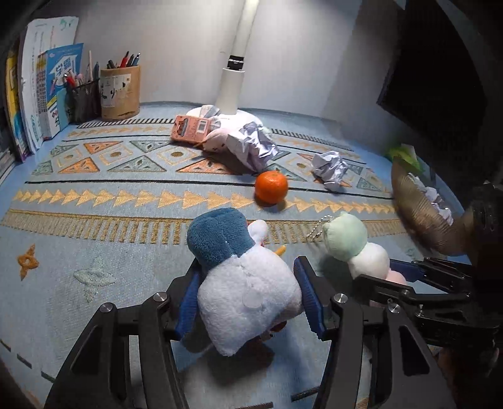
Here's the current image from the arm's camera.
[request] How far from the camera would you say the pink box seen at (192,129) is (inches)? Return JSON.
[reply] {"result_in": 10.6}
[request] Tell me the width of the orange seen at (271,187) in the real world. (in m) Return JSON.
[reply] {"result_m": 0.038}
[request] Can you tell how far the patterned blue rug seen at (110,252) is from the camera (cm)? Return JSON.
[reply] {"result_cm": 13.6}
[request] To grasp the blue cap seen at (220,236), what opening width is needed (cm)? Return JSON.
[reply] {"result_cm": 3.4}
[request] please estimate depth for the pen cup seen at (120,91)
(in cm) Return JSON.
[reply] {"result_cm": 27.3}
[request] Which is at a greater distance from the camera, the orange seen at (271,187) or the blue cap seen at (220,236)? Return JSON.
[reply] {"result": "orange"}
